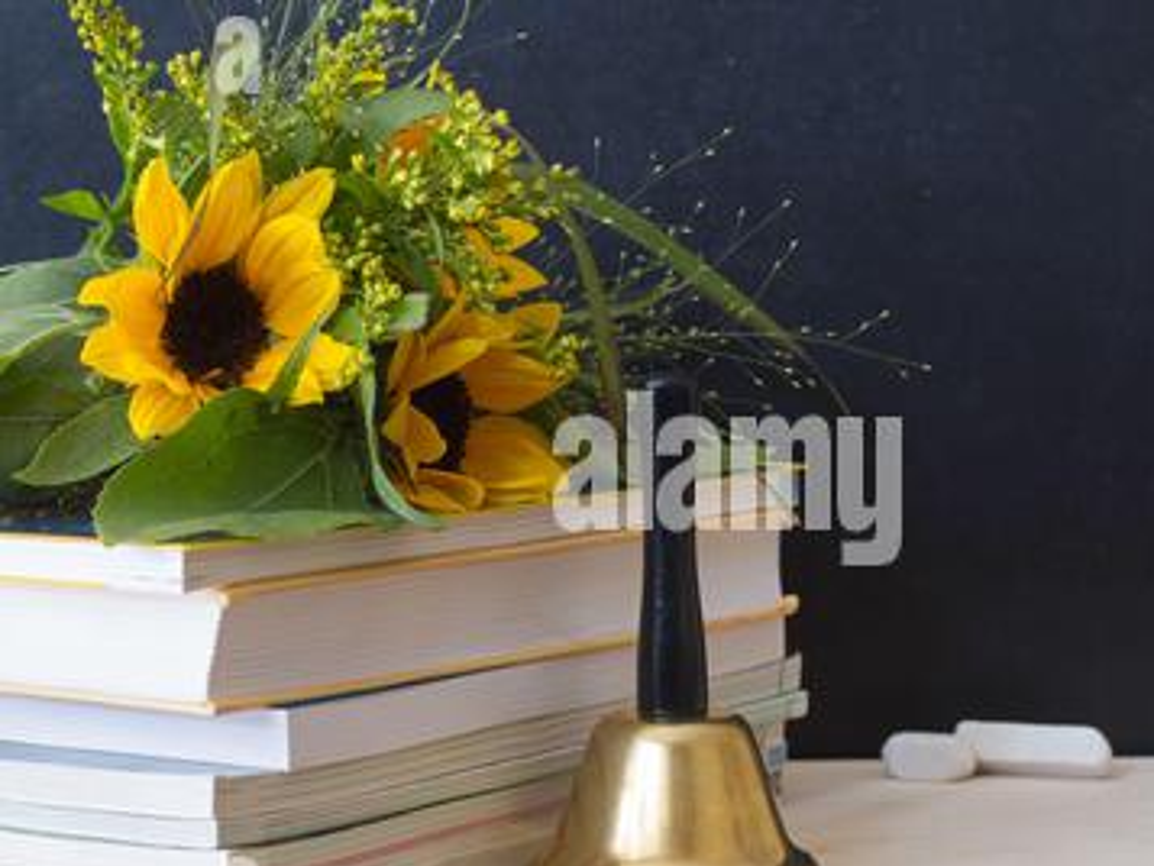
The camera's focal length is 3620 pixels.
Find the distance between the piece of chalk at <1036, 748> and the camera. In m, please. roughly 1.155 m
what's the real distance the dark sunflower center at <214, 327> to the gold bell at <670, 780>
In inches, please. roughly 6.8 in
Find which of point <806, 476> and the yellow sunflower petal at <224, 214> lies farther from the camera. point <806, 476>
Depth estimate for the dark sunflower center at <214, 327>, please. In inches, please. roughly 38.2 in
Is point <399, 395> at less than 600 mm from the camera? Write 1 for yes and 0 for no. 0
